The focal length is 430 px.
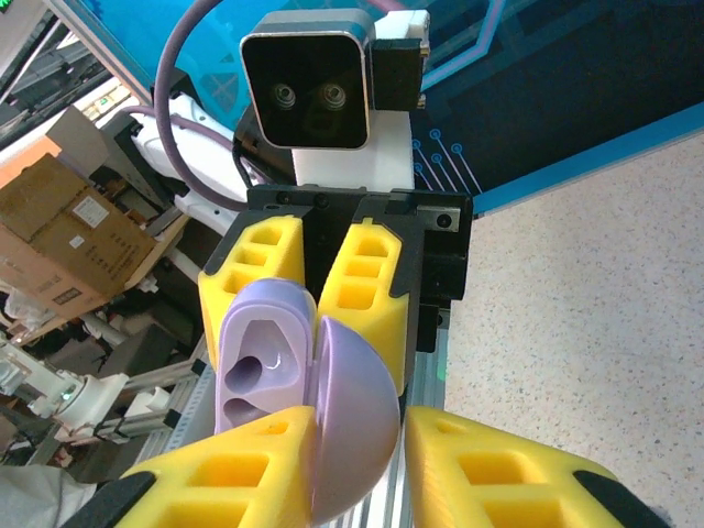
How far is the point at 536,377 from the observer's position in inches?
17.40

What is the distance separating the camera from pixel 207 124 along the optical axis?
356mm

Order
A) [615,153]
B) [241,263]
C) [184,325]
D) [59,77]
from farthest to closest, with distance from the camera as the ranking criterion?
[59,77]
[184,325]
[615,153]
[241,263]

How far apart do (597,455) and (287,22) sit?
39.7cm

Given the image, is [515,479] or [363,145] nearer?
[515,479]

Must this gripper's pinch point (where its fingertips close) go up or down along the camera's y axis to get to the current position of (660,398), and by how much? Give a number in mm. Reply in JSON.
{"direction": "down", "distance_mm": 76}

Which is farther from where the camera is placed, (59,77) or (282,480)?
(59,77)

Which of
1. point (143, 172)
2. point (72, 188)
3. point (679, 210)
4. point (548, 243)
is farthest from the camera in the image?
point (72, 188)

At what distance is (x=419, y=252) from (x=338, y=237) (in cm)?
4.8

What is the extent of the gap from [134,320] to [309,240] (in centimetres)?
280.2

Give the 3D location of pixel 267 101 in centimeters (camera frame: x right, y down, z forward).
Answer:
(-3.0, -5.9, 15.1)

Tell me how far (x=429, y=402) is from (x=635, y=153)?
446 millimetres

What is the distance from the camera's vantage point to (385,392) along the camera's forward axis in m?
0.084

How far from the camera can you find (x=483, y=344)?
0.510 metres

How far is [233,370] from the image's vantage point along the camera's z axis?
98 mm

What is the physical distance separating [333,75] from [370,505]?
0.442 metres

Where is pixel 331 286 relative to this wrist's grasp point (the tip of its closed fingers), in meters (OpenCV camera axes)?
(-0.008, -0.029, 0.035)

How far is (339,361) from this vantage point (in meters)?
0.080

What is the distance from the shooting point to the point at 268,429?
79 millimetres

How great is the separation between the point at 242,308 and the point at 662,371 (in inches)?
16.48

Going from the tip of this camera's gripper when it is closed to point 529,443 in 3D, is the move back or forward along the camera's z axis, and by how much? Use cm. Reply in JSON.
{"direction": "back", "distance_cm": 2.2}

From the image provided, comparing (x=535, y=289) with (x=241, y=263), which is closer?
(x=241, y=263)

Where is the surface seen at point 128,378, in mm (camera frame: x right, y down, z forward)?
(-540, 265, 1024)

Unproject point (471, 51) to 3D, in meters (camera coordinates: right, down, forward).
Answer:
(0.165, -0.304, 0.599)

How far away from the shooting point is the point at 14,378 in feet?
2.774

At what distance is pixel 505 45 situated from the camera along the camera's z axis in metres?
0.585

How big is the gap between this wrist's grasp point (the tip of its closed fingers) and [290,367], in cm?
2.0
